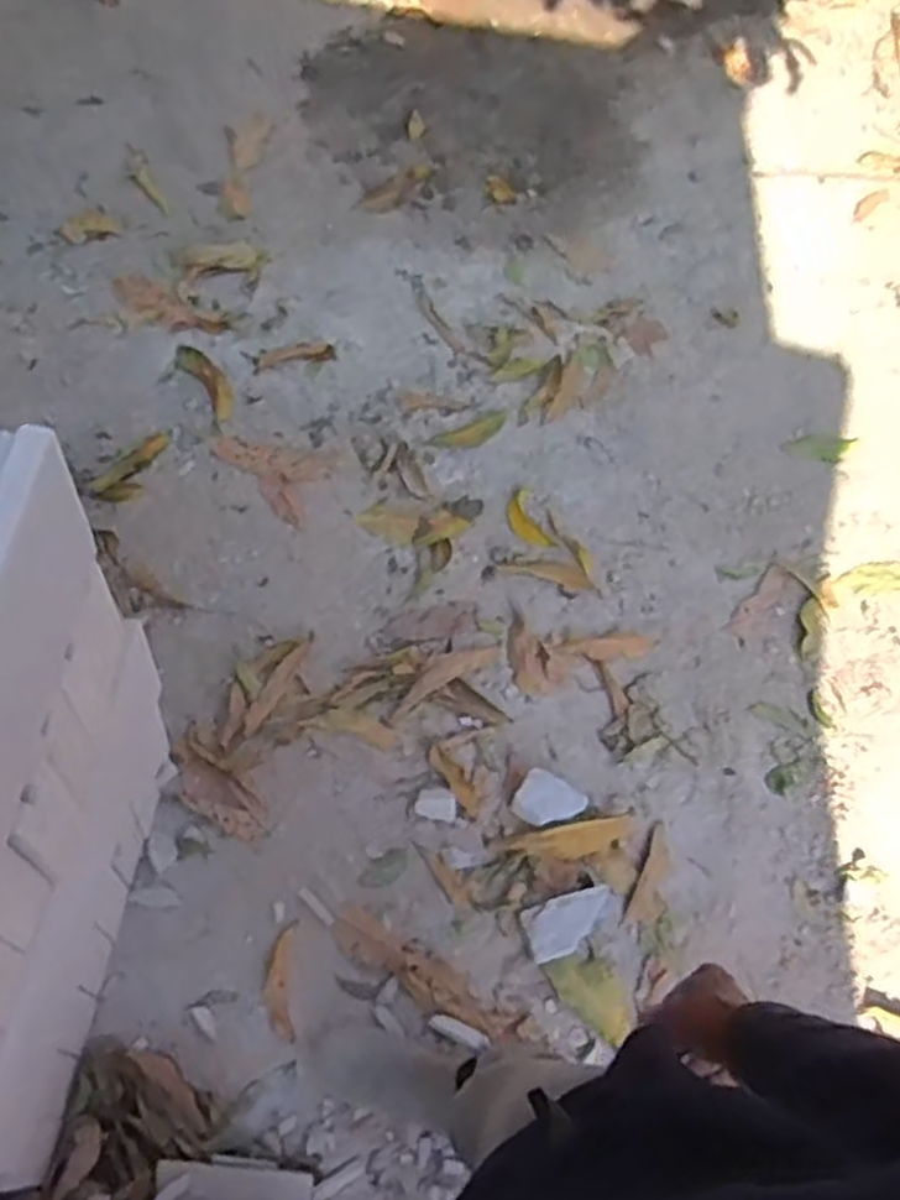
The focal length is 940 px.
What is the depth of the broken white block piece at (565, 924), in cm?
140.0
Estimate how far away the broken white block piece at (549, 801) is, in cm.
150.0
